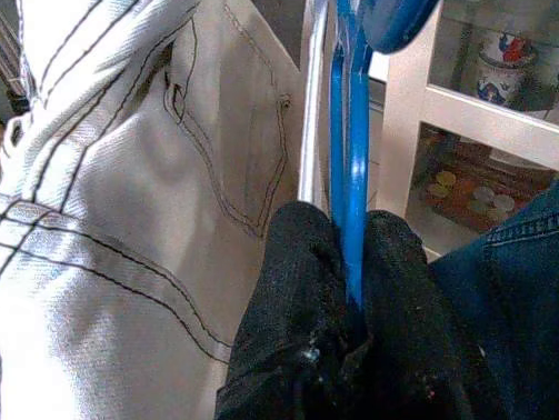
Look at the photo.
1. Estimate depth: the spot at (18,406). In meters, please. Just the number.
0.114
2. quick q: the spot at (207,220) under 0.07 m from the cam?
No
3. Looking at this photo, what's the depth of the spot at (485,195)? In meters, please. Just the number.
0.808
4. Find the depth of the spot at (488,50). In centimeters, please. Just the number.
65.1
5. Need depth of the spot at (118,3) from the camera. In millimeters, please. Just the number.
113
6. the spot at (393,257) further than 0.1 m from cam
No
